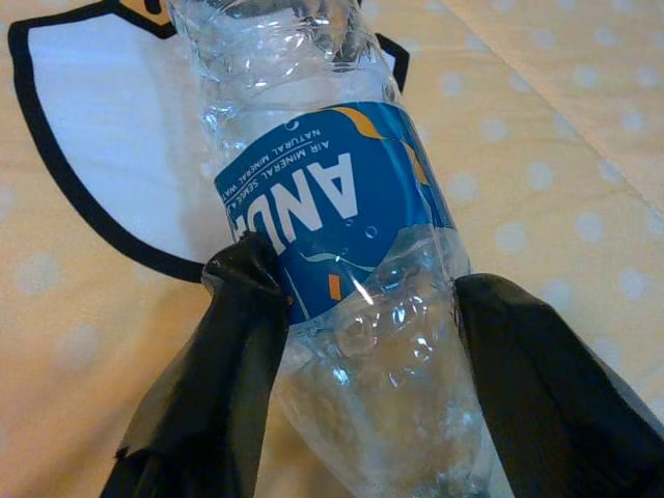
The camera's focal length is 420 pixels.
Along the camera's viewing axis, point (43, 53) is 14.3 cm out.
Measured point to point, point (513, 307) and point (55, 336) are 11.4 cm apart.
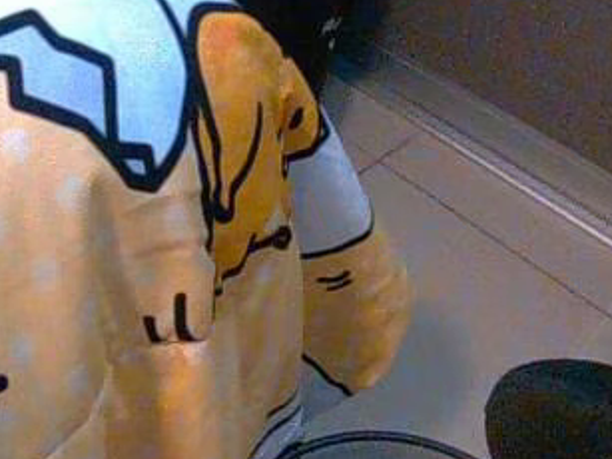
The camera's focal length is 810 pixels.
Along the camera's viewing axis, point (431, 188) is 109.8 cm out.
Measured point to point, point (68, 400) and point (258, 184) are 12.9 cm apart.
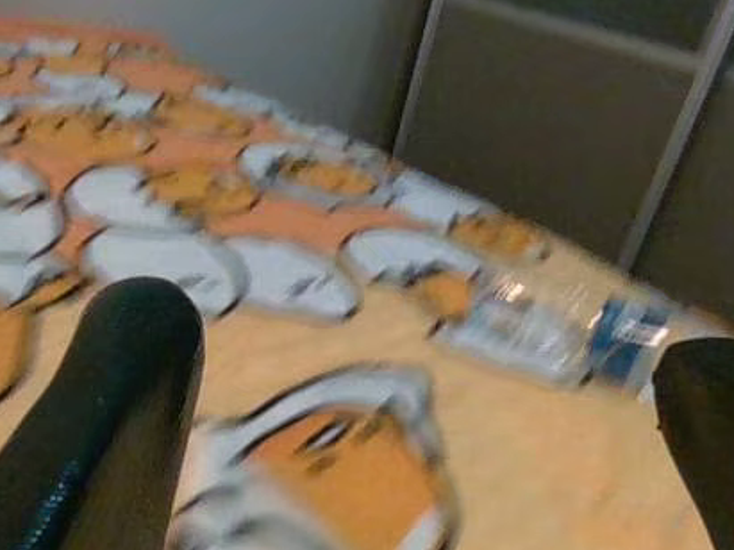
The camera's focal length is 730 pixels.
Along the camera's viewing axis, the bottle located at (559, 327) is 60.5 cm out.
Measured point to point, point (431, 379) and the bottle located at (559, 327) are 17.0 cm apart.
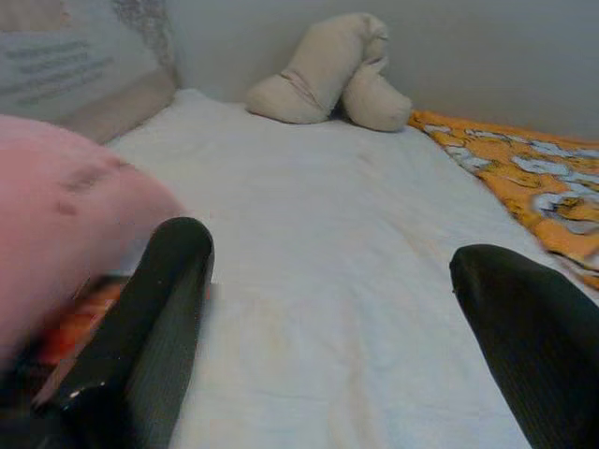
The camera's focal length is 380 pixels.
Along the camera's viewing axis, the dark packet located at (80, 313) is 32.0 cm out.
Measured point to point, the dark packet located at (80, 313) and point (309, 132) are 77.7 cm apart.
